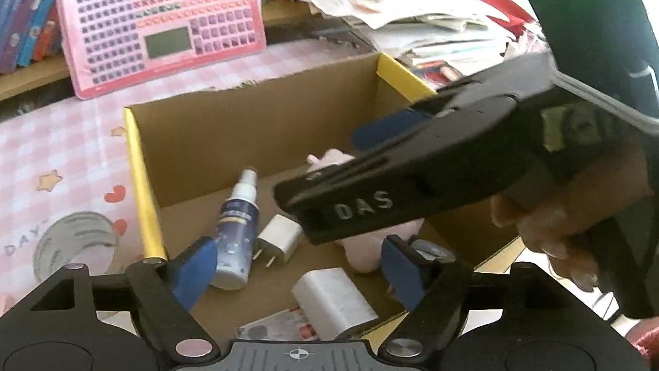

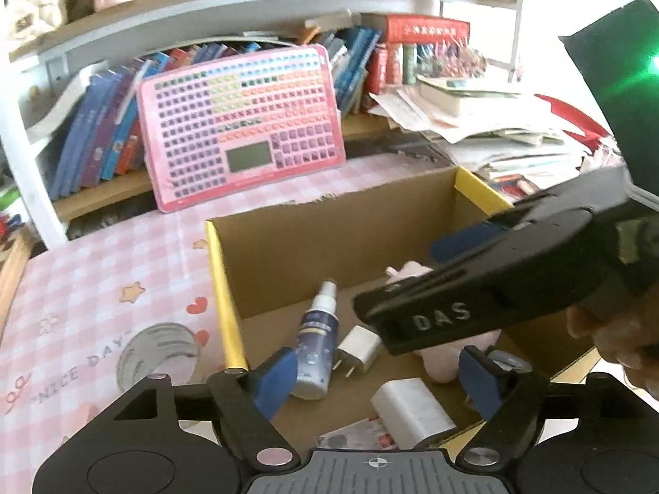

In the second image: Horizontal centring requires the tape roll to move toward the right.
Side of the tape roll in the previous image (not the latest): left.
